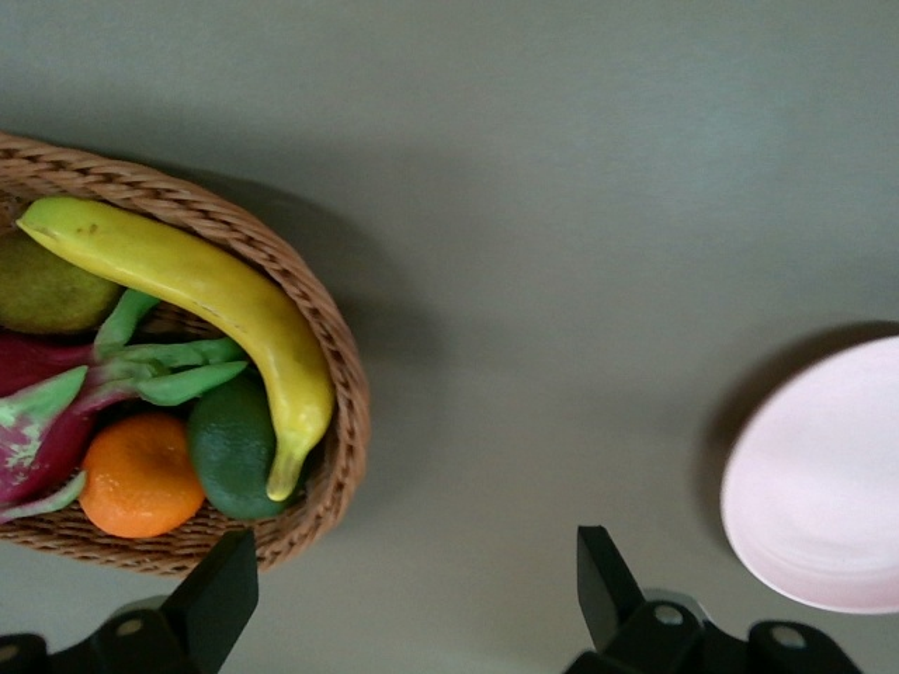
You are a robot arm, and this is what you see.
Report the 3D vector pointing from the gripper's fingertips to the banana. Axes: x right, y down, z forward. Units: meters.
(-0.153, -0.106, 0.104)
